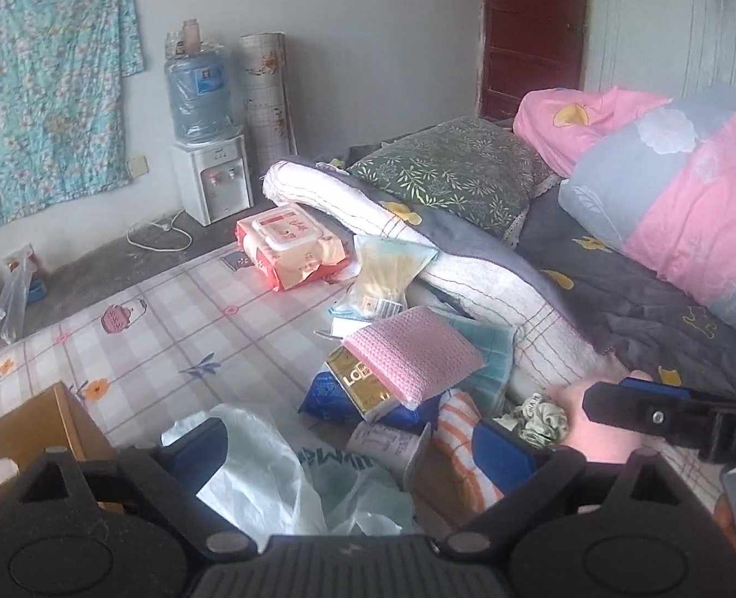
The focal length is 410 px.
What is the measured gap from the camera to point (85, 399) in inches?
15.77

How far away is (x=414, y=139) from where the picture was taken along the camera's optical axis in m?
0.717

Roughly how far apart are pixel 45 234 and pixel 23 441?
5.174 ft

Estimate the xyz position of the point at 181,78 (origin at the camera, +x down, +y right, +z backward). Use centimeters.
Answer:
(-86.3, -69.7, -129.4)

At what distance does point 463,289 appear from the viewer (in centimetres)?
48.0

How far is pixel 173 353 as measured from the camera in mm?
463

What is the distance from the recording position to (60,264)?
4.774 feet

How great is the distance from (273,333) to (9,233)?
1594 mm

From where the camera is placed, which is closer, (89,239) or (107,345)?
(107,345)

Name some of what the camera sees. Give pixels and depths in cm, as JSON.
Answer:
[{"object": "bed", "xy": [170, 331], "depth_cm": 49.4}]

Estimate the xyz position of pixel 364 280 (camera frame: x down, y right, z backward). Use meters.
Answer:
(-0.022, -0.005, -0.490)

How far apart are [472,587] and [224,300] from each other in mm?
539

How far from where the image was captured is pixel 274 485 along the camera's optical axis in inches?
8.98

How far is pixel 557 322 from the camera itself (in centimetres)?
41.3

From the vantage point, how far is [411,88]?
229.0 centimetres

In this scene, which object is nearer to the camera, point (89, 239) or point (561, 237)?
point (561, 237)

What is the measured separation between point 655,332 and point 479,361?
0.289 metres

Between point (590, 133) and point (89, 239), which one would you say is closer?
point (590, 133)
